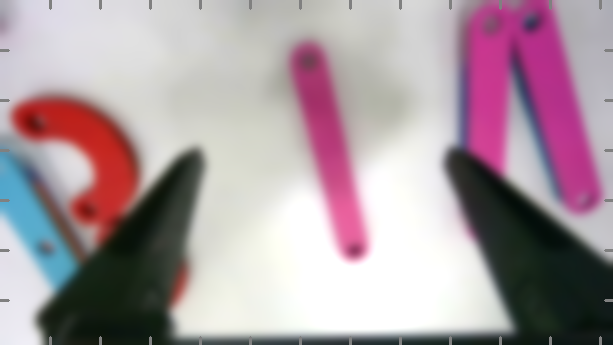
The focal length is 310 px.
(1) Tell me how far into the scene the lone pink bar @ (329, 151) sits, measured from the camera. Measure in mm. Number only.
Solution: 166
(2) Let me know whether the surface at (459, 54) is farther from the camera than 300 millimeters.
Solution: no
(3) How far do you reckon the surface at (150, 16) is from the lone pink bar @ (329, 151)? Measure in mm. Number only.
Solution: 109
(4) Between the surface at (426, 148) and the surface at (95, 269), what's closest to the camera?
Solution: surface at (95, 269)
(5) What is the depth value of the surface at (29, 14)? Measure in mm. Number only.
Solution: 143
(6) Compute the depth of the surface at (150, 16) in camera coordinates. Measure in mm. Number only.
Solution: 146
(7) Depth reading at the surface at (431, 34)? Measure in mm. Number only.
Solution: 155
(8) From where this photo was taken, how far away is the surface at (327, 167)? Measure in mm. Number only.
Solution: 170
